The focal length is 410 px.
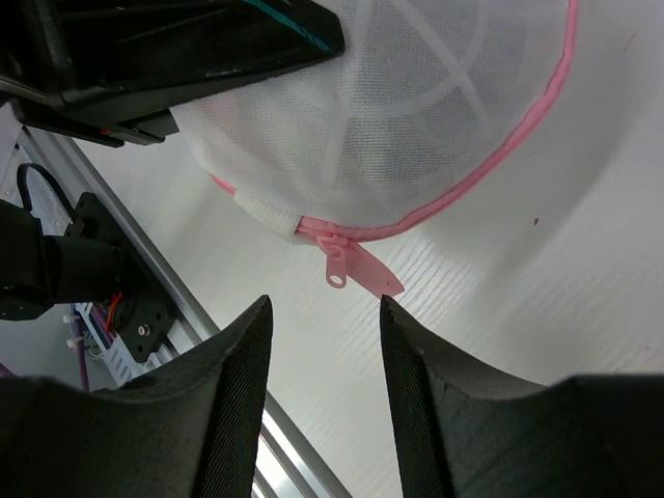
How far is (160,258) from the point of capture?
1.260ft

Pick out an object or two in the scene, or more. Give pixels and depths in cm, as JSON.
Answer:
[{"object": "bag", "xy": [415, 104], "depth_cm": 13.2}]

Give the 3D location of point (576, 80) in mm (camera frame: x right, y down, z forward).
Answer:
(128, -88, 209)

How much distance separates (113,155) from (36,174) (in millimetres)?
171

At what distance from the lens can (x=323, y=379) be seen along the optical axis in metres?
0.281

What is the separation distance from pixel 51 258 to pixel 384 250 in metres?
0.281

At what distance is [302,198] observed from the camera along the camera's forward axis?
0.138 meters

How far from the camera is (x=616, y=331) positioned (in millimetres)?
194

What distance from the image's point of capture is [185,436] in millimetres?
61

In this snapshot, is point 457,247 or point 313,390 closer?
point 457,247

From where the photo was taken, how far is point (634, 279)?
0.629 ft

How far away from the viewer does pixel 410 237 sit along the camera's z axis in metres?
0.253

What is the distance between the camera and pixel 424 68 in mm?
131

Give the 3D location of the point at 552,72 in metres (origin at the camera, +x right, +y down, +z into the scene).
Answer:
(0.084, -0.067, 0.152)

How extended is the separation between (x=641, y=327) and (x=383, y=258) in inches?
5.42

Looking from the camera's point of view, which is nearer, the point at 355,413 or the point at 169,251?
the point at 355,413

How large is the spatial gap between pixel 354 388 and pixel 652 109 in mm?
223
